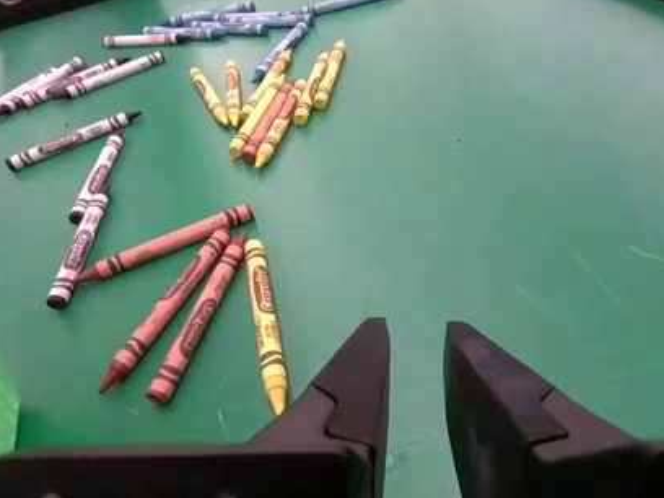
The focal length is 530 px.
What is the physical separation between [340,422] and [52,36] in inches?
24.60

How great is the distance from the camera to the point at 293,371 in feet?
0.703

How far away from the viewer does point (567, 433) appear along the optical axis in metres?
0.064

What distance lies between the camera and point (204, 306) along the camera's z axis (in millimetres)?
237

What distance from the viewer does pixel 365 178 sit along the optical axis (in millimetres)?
299

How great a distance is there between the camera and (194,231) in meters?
0.274

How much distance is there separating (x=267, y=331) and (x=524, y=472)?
16.8 centimetres

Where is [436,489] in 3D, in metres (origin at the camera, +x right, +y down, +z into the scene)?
(0.034, 0.078, 0.170)

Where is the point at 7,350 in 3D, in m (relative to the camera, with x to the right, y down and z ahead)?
(-0.148, 0.047, 0.253)

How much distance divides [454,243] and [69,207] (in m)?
0.230

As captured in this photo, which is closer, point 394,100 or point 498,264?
point 498,264

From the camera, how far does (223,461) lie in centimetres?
3.8

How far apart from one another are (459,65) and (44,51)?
408 mm

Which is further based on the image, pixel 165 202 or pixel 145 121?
pixel 145 121

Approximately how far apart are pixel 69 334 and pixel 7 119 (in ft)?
0.886

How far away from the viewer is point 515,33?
39.3 cm

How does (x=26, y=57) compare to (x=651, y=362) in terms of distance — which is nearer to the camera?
(x=651, y=362)

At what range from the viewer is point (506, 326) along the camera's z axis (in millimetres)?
211

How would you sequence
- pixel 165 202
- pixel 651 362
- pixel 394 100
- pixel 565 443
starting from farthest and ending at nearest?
1. pixel 394 100
2. pixel 165 202
3. pixel 651 362
4. pixel 565 443

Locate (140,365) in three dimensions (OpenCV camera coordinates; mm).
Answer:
(-80, 49, 230)

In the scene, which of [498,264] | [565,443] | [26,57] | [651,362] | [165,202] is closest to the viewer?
[565,443]

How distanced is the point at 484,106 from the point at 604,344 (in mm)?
183

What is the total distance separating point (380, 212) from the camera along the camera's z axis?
0.906 feet
